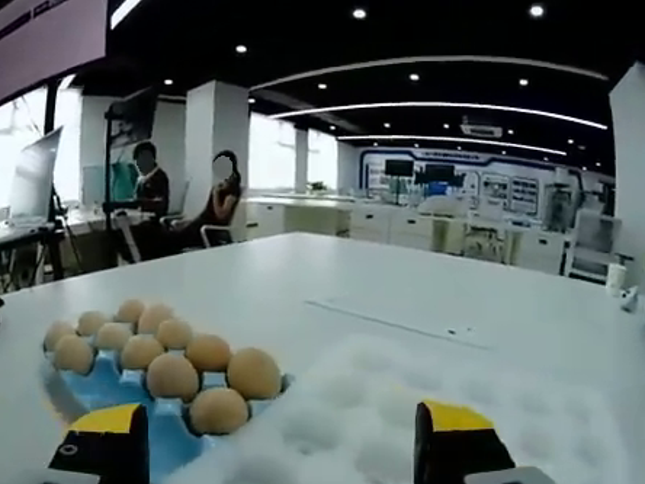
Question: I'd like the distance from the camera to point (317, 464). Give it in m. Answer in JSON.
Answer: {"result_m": 0.14}

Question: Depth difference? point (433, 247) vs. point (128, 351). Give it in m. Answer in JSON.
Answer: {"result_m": 2.45}

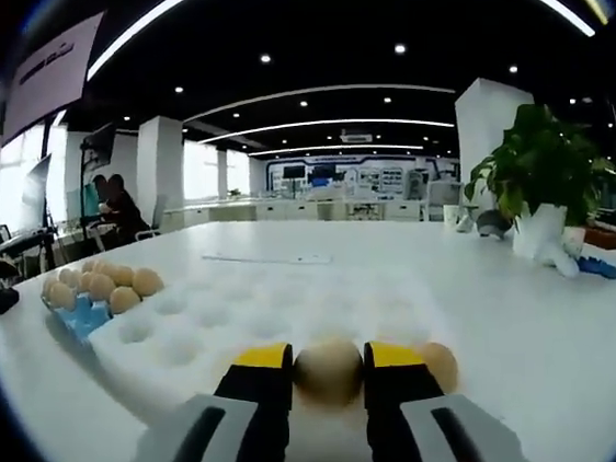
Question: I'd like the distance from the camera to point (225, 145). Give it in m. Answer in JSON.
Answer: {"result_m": 5.99}

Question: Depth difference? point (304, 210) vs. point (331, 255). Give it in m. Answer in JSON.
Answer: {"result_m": 2.31}

